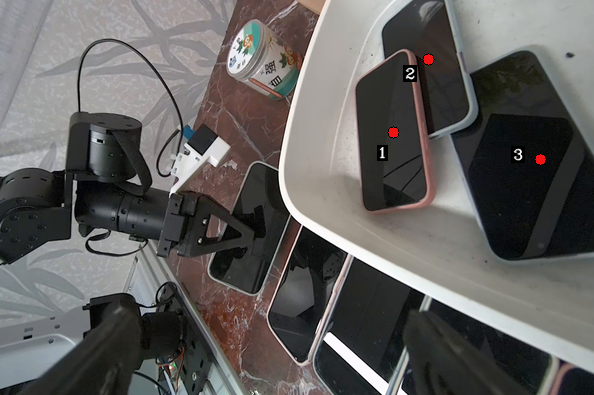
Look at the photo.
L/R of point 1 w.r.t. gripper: right
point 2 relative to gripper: right by 14.6 centimetres, up by 4.8 centimetres, forward by 21.8 centimetres
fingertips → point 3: 22.1 centimetres
